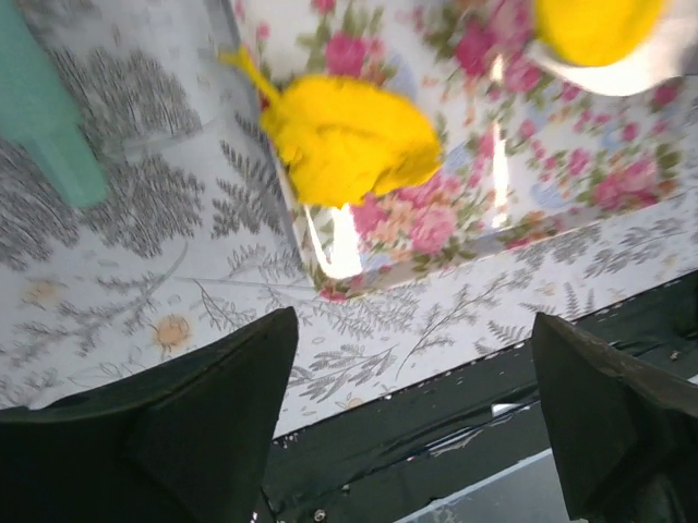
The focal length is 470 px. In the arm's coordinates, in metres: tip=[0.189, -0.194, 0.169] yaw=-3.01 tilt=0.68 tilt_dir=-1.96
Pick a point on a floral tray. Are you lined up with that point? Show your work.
Floral tray: at (564, 157)
Where the gripper would land if lowered vertically: (319, 226)
Offset right in the picture: about 0.176 m
Offset up in the picture: about 0.039 m
Picture right, in the arm's axes = (cos(yaw), sin(yaw)) = (cos(-3.01), sin(-3.01)) = (-0.991, -0.131)
Picture up, in the arm's axes = (-sin(yaw), cos(yaw)) = (0.131, -0.991)
Move = offset right * picture right + offset up * picture up = 0.176 * (-0.991, -0.131) + 0.039 * (0.131, -0.991) = (-0.169, -0.062) m
New position = tip + move = (0.189, -0.194) + (-0.169, -0.062) = (0.020, -0.256) m
Distance to move = sqrt((-0.169)^2 + (-0.062)^2) = 0.180 m
Lined up (within 0.02 m)? 0.180 >= 0.02, so no
